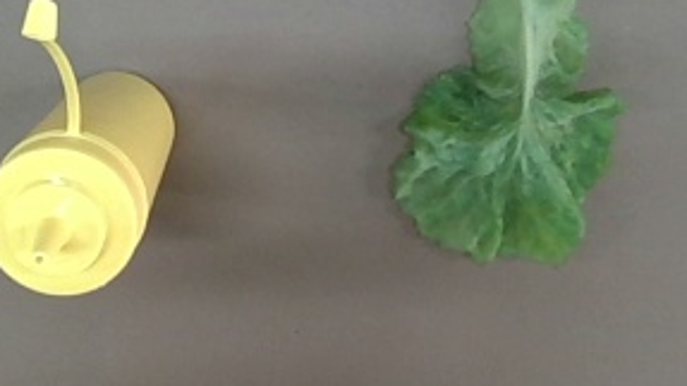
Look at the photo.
[request] Tell me the width of the lettuce leaf at x=511, y=125 in the real world.
a. 108 millimetres
b. 76 millimetres
[reply] a.
